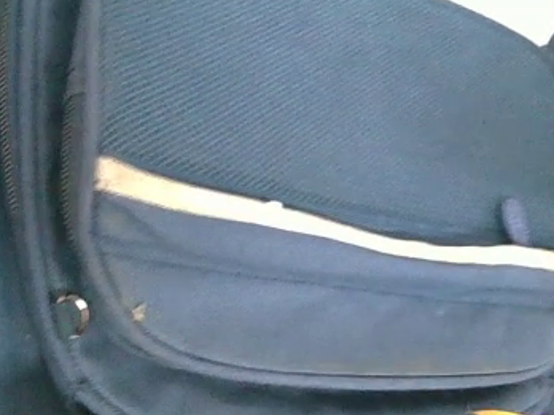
Point to the backpack, then give the depth in cm. Answer None if you can't see it.
(314, 237), 19.9 cm
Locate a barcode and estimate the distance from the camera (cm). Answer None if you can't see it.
None
Say the depth of the surface at (195, 280). Use cm.
17.5 cm
depth from camera for the surface at (43, 291)
Use cm.
16.8 cm
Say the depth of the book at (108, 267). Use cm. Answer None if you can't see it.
None
